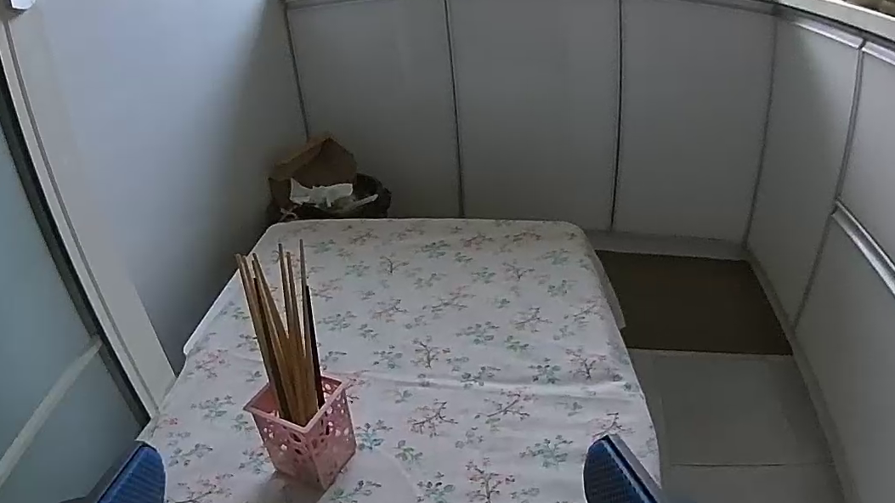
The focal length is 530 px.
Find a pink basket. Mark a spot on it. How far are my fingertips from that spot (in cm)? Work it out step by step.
Where the fingertips would meet: pixel (379, 447), depth ≈ 12.9 cm
Pink basket: pixel (310, 454), depth ≈ 48.7 cm
Forward = object depth − fingertip depth = 48.7 − 12.9 = 35.8 cm
Right of the fingertips ≈ -6.3 cm
Down from the fingertips ≈ 10.9 cm
Distance = √(forward² + right² + down²) = √(35.8² + (-6.3)² + 10.9²) = 37.9 cm
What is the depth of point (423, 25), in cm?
109.6
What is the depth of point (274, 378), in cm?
51.0
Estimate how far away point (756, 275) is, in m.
1.129
